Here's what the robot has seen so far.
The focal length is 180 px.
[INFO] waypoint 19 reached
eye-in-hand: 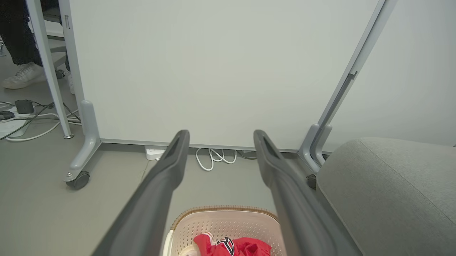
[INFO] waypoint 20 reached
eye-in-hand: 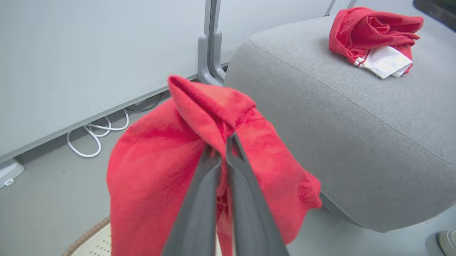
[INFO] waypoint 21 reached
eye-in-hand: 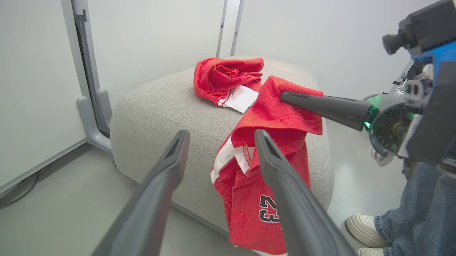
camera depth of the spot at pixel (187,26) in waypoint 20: 58.1 cm.
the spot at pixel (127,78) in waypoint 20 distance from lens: 54.4 cm.
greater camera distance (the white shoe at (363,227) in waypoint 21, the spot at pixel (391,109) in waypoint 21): The white shoe at (363,227) in waypoint 21.
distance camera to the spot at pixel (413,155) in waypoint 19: 46.1 cm.
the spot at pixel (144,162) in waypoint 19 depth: 73.0 cm.
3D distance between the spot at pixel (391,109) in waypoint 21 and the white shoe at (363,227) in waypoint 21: 62.8 cm.
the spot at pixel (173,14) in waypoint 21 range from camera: 85.5 cm.
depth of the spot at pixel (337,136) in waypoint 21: 110.6 cm.
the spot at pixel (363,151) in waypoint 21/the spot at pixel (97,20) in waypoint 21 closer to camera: The spot at pixel (97,20) in waypoint 21.
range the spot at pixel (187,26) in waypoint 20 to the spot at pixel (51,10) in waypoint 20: 35.0 cm.
